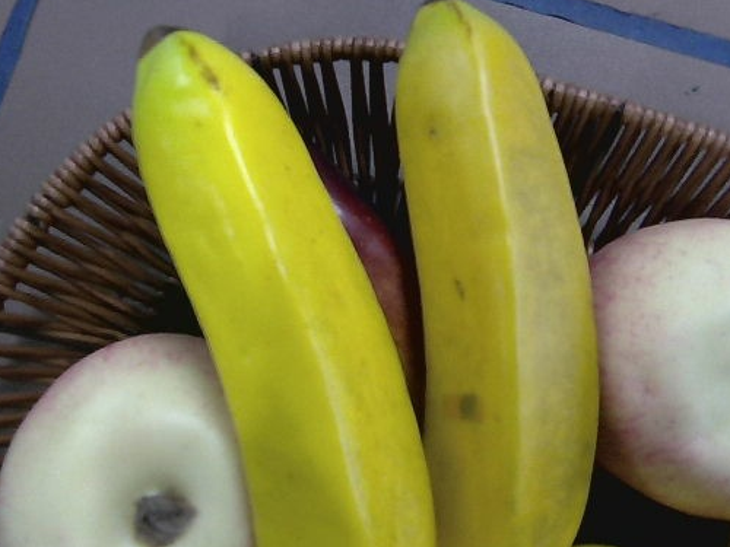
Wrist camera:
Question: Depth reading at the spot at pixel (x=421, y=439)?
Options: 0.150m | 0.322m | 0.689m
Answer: 0.150m

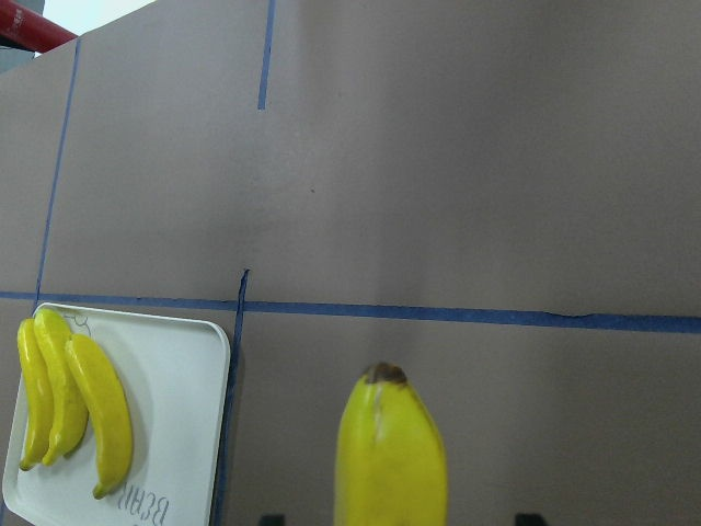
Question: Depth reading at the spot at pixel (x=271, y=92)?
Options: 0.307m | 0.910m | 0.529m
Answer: 0.529m

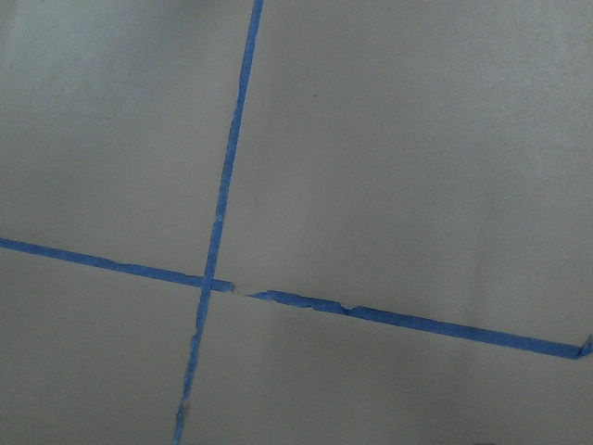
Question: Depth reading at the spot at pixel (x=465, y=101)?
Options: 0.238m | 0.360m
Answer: 0.360m

